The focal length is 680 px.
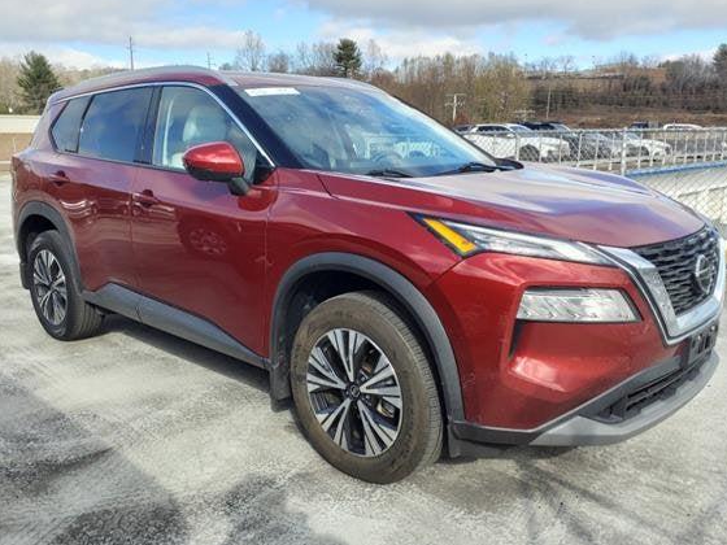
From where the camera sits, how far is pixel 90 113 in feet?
14.8

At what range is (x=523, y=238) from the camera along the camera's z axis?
96.8 inches

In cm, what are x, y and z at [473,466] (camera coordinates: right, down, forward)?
(50, 88, 310)

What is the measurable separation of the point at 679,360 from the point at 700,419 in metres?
1.13

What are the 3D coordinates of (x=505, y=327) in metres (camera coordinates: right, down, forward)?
(0.50, 0.19, 2.41)

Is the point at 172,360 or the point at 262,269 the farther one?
the point at 172,360

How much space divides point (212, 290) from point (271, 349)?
19.3 inches

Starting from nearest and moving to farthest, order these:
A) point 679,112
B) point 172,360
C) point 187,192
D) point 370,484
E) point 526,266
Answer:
point 526,266 → point 370,484 → point 187,192 → point 172,360 → point 679,112

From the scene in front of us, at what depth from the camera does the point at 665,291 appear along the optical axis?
2.60m

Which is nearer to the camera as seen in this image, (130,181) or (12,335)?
(130,181)

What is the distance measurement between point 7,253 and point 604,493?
8.18 metres

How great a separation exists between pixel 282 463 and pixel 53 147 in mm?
3001

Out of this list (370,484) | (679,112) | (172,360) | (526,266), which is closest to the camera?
(526,266)

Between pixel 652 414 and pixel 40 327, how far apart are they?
15.1ft

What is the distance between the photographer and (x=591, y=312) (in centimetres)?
241

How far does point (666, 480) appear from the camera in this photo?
299 cm

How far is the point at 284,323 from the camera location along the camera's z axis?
3179 millimetres

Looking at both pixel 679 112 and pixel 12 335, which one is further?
pixel 679 112

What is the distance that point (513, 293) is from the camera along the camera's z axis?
2.39 m

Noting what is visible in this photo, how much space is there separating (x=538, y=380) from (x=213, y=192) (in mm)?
1826

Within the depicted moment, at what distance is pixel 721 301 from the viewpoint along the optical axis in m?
3.07

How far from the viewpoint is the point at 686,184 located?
1688 centimetres

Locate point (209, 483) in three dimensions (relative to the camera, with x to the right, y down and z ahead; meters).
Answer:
(-0.68, 0.93, 2.98)
